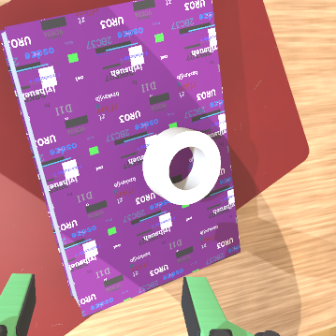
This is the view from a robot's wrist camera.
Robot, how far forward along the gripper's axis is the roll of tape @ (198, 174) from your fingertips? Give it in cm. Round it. about 16 cm
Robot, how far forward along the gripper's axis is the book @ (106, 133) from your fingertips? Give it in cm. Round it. about 15 cm
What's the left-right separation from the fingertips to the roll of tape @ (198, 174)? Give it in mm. 65 mm right
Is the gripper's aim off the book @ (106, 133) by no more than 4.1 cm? yes
